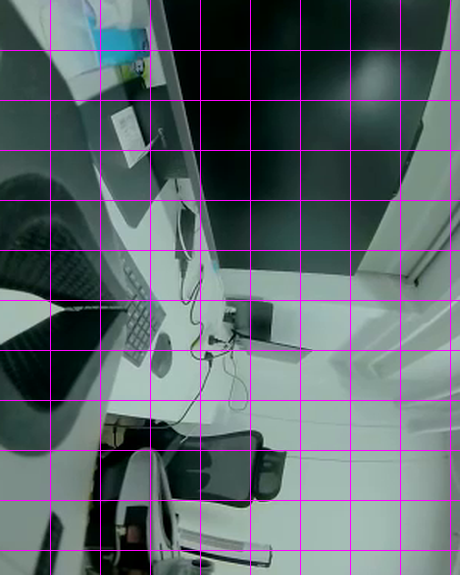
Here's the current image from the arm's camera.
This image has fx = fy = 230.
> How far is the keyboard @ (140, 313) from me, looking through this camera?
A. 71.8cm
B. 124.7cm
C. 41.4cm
C
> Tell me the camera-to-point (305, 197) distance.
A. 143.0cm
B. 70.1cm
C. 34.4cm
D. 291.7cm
C
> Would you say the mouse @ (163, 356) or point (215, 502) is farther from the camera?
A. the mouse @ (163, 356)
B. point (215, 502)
B
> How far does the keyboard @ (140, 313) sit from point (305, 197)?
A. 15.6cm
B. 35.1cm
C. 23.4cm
B
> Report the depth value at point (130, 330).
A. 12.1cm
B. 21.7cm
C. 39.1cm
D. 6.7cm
C
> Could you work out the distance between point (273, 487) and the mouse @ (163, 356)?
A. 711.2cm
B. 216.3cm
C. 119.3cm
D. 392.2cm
C
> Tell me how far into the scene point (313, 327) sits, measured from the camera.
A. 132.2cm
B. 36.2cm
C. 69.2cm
A
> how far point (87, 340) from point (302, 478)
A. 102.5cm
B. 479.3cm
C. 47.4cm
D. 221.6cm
D
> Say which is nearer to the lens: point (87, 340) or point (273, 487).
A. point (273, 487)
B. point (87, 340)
B
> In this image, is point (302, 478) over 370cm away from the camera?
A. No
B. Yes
A
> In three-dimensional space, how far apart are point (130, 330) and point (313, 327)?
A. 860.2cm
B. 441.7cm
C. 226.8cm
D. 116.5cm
D
